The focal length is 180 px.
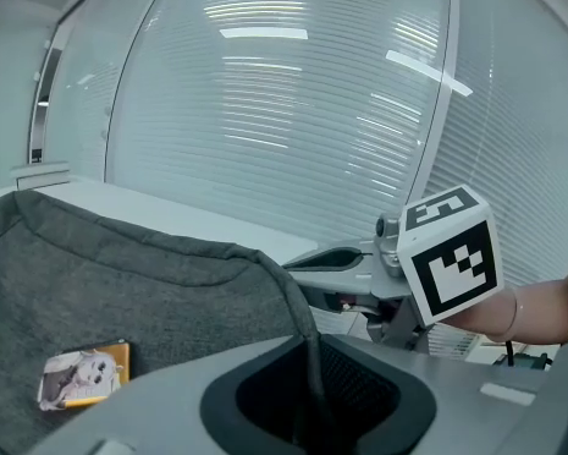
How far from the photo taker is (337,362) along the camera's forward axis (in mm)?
79

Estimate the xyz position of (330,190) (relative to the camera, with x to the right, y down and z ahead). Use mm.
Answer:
(118, -98, 462)

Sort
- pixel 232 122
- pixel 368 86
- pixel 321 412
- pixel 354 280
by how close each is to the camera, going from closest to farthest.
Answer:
pixel 321 412 → pixel 354 280 → pixel 368 86 → pixel 232 122

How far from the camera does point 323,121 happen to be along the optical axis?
0.429 m

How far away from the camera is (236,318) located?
0.126 m

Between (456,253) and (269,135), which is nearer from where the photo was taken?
(456,253)

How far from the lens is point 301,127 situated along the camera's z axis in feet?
1.461

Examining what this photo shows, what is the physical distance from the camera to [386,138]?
0.400 m

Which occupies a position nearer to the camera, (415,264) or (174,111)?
(415,264)

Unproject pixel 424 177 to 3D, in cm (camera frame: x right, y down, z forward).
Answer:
(35.1, -13.6, 38.5)

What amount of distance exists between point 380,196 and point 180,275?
1.501 feet

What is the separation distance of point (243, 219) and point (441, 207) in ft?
1.597

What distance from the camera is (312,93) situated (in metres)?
0.419

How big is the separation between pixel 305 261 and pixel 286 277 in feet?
0.188

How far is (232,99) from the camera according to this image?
46.7 centimetres

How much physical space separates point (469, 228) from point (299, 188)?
424 millimetres

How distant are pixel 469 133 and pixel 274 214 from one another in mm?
597

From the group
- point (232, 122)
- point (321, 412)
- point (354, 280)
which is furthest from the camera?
point (232, 122)

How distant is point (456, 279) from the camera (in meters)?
0.080

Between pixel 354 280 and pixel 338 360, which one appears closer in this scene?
pixel 338 360

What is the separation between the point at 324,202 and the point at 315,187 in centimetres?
4.4

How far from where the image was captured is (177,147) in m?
0.537

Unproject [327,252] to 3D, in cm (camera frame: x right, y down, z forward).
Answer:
(4.5, 2.6, 18.5)
